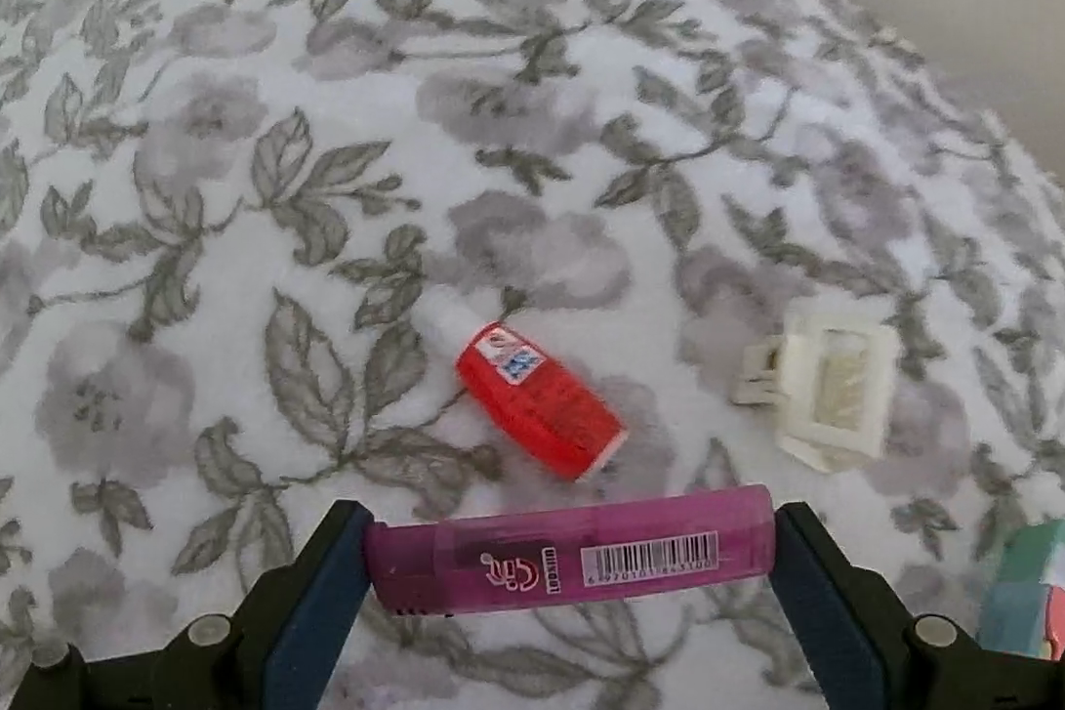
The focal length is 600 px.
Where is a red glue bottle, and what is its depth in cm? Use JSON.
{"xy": [541, 399], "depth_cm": 17.4}
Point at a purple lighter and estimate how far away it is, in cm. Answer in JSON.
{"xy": [567, 563], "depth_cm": 10.6}
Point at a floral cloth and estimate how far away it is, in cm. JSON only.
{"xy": [180, 189], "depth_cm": 19.8}
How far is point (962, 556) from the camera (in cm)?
19.7
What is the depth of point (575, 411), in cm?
17.4
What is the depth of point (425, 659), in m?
0.156
